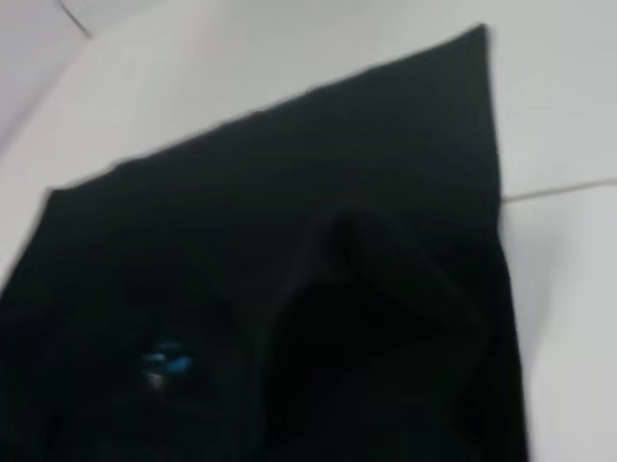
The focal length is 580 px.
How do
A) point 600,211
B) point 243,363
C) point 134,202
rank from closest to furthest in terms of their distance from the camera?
point 600,211 < point 243,363 < point 134,202

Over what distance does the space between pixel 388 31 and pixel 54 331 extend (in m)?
0.421

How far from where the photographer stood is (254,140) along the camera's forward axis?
0.564 meters

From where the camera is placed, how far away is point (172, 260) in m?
0.507

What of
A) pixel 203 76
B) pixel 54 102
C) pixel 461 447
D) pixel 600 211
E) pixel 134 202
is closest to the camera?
pixel 461 447

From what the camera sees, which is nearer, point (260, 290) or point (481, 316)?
point (481, 316)

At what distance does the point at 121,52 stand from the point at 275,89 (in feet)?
1.486

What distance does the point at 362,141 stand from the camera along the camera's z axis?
0.476 meters

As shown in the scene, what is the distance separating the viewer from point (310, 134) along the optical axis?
521mm

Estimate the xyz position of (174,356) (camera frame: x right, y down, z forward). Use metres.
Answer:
(-0.102, 0.090, 0.426)

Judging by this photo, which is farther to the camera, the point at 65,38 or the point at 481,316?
the point at 65,38

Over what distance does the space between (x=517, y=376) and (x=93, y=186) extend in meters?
0.542

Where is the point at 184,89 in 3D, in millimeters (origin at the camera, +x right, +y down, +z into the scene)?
(-162, -179, 733)

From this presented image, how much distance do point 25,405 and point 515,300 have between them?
1.283 feet

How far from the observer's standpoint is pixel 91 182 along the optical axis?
2.260ft

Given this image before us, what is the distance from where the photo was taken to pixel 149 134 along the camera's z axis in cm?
70.2

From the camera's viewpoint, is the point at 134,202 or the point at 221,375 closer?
the point at 221,375

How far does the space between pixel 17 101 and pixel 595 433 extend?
3.241 ft

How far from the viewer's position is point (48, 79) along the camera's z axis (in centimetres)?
101.7

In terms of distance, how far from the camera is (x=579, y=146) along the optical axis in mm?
365

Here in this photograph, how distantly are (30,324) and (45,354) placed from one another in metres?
0.058

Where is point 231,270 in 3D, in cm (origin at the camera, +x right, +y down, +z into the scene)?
(-6.5, 3.0, 45.7)

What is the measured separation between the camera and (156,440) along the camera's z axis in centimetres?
38.3
